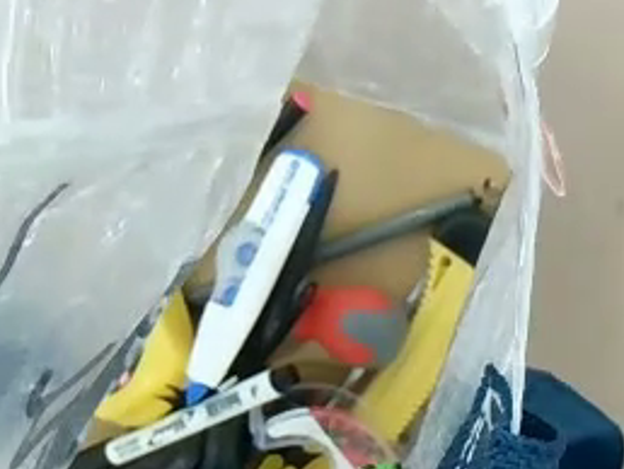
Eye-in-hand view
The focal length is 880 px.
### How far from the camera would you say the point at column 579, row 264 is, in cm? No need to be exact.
It's about 35 centimetres away.

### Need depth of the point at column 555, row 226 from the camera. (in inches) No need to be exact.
Roughly 14 inches from the viewpoint.

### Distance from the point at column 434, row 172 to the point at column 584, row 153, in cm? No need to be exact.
6 centimetres

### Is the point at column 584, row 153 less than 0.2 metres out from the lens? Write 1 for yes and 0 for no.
0

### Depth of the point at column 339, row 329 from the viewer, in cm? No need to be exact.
The camera is 35 centimetres from the point at column 339, row 329.

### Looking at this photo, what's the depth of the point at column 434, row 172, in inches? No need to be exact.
The point at column 434, row 172 sits about 14 inches away.

